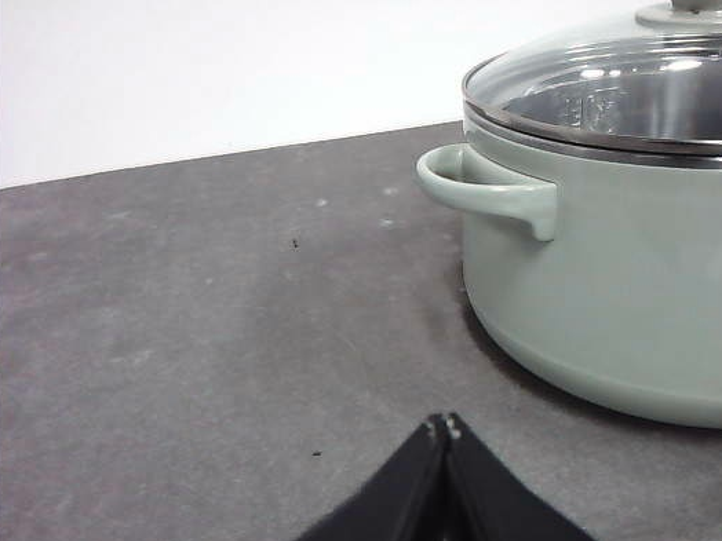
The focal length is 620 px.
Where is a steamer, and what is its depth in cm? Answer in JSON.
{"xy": [653, 281], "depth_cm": 24.0}
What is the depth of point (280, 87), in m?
0.724
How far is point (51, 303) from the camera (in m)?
0.452
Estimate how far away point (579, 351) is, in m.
0.275
